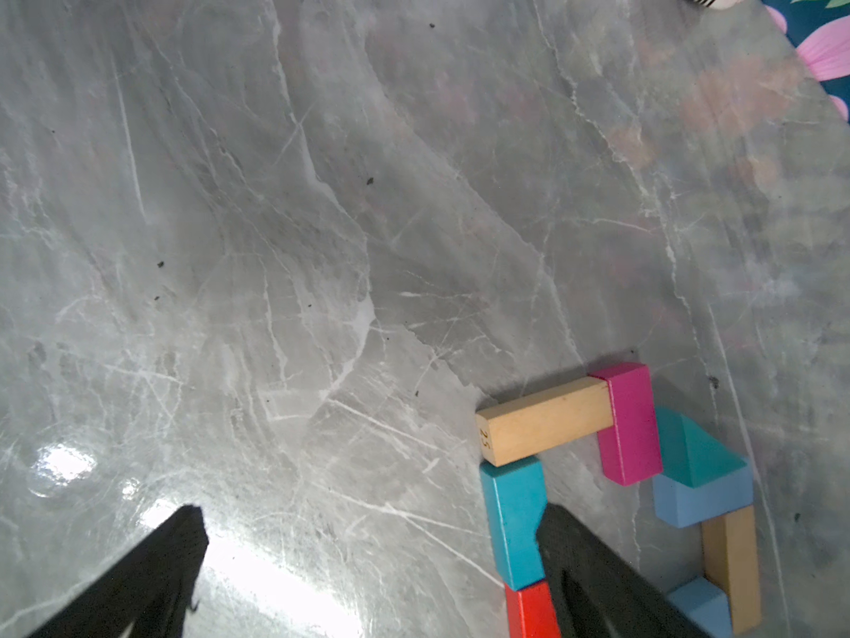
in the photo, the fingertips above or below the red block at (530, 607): Above
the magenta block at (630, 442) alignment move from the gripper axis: Right by 14.1 centimetres, down by 6.1 centimetres
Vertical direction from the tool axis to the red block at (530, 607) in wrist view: Down
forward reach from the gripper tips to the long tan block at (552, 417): 8.6 centimetres
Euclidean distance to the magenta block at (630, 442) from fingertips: 17.8 centimetres
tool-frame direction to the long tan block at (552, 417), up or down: Down
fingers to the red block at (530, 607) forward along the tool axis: 4.2 centimetres
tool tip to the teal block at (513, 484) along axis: 6.8 centimetres
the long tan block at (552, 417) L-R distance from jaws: Right by 9.1 centimetres
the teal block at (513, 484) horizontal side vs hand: Right
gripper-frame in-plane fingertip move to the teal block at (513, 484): Right by 6.9 centimetres, down by 6.8 centimetres
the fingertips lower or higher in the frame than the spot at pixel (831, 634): Higher
